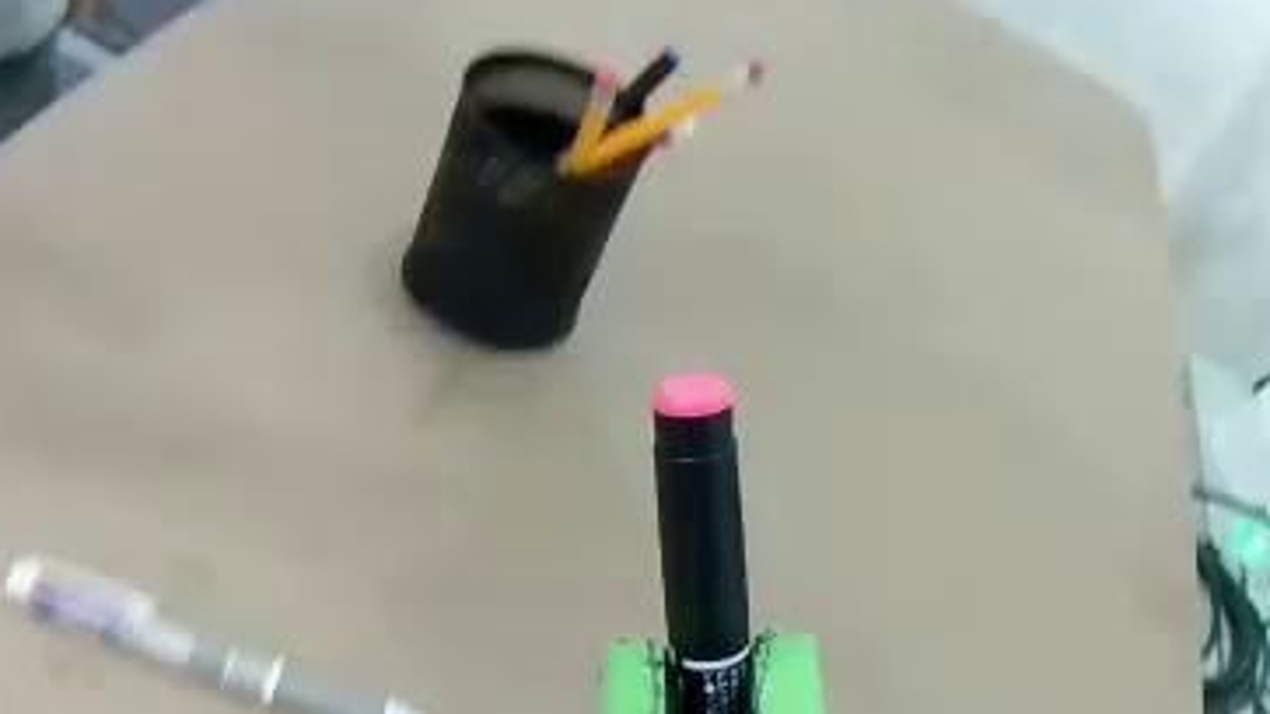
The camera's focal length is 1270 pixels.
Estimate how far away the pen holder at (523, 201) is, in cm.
52.7
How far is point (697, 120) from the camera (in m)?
0.714
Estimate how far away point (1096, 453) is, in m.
0.638
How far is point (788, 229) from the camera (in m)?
0.673
